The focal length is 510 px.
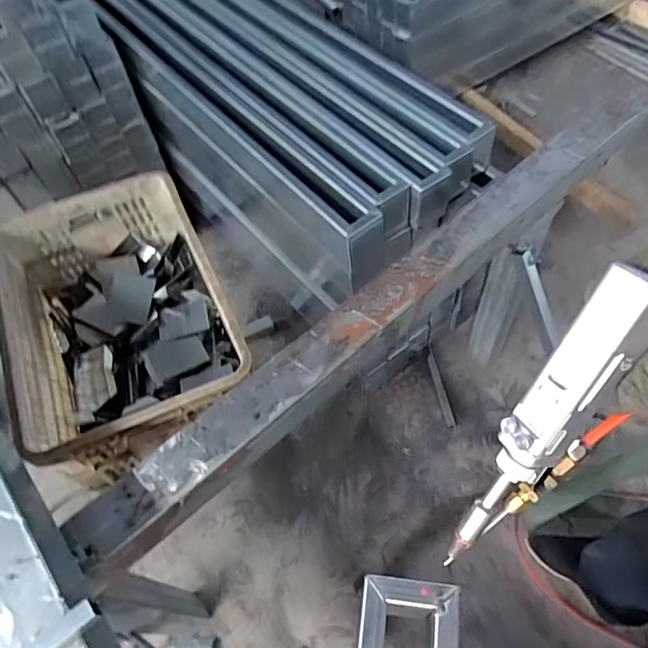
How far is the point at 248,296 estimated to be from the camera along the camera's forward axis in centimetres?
163.5

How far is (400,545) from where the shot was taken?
1.180 metres

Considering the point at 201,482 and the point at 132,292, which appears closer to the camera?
the point at 201,482

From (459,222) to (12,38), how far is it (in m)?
0.992

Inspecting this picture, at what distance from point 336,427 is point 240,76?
0.868 m

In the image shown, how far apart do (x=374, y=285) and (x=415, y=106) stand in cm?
46.0

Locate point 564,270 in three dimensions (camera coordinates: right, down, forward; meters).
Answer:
(0.760, -0.163, 1.588)

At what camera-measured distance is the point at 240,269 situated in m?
1.759

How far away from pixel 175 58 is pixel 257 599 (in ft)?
4.071

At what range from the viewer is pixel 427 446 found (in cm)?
131.8

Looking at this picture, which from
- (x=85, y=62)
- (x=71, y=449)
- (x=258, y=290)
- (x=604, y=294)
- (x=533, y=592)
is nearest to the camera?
(x=604, y=294)

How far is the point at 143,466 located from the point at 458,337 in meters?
1.017

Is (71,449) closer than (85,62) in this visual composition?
Yes

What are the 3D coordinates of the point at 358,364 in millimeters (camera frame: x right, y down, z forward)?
(57, 67, 815)

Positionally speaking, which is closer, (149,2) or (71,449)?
(71,449)

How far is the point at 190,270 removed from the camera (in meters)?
1.098

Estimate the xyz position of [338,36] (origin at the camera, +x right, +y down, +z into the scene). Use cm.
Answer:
(3.8, -67.3, 128.9)

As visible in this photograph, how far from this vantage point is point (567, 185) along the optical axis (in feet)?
3.288

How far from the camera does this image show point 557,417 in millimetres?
306

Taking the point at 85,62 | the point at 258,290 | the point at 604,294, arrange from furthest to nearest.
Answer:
the point at 258,290 > the point at 85,62 > the point at 604,294

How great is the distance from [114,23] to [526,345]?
135.0 cm

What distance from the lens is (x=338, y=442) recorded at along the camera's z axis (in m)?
1.349

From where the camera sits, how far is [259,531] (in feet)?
4.027
